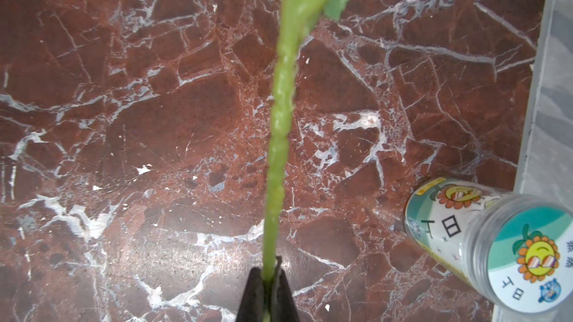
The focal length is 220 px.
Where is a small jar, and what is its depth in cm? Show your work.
Location: (506, 240)
Edges: (476, 289), (512, 193)
Size in pixels = √((512 − 476)² + (289 − 193)²) = 103 px
Actual size ≈ 7.5 cm
Depth = focal length × actual size / size in pixels = 220 × 7.5 / 103 = 16.0 cm
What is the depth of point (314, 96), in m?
0.23
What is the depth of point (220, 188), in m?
0.23
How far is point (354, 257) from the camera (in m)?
0.25
